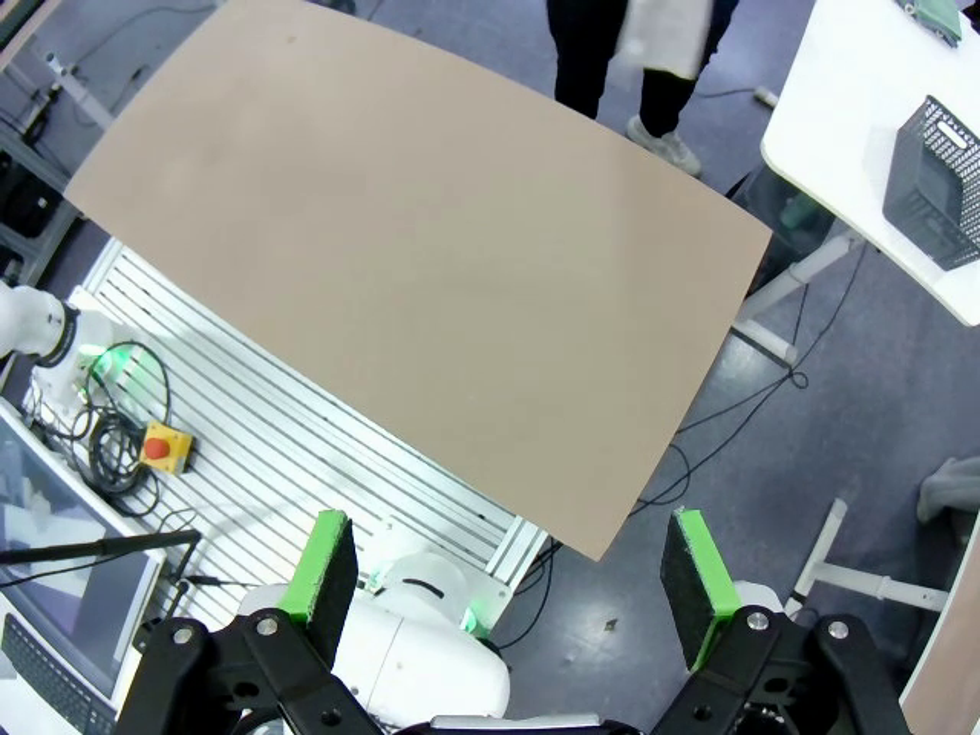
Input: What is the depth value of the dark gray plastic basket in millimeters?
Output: About 852 millimeters.
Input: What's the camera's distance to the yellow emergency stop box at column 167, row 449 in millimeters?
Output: Depth: 817 millimeters.
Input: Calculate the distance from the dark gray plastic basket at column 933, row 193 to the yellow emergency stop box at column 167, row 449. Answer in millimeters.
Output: That's roughly 1552 millimeters.
